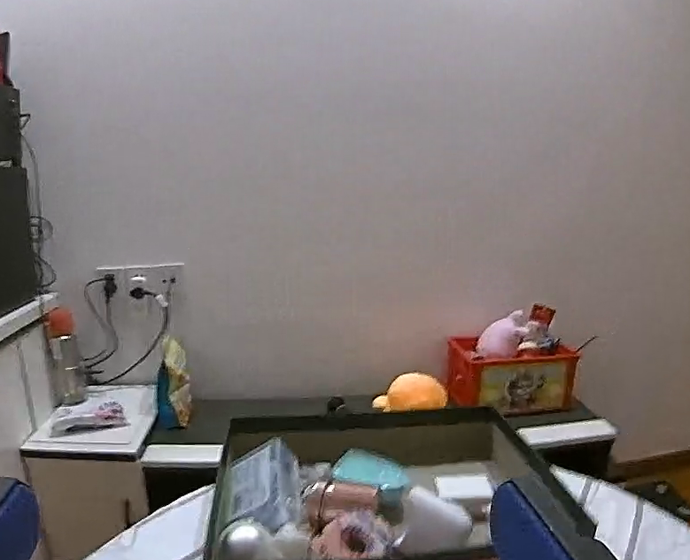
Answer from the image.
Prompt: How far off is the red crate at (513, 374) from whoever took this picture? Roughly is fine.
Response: 4 feet.

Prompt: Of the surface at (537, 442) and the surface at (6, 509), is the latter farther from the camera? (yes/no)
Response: No.

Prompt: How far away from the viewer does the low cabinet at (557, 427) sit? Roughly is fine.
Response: 4 feet.

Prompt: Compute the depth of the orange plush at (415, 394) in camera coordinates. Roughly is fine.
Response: 4 feet.

